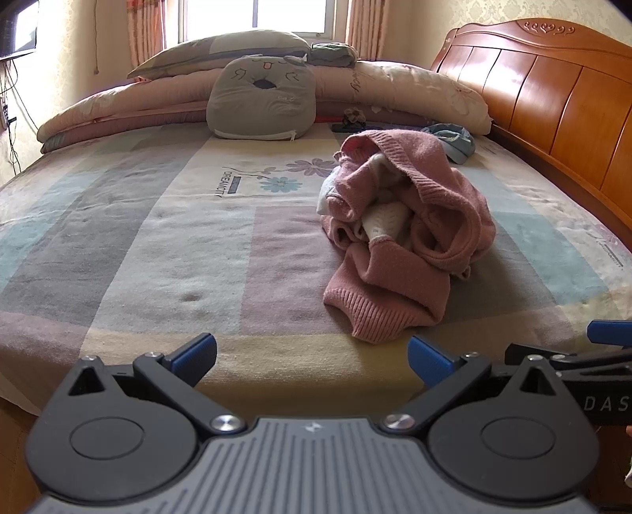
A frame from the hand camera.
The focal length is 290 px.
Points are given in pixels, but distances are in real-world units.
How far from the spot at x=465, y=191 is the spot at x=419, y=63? Around 231.7 cm.
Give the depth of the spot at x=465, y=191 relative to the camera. Maybe 31.2 cm.
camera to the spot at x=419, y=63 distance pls About 186.7 cm from the camera.
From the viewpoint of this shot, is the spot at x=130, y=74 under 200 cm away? Yes
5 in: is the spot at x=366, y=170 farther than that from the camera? Yes
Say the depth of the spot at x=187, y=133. It's about 75.9 cm away.
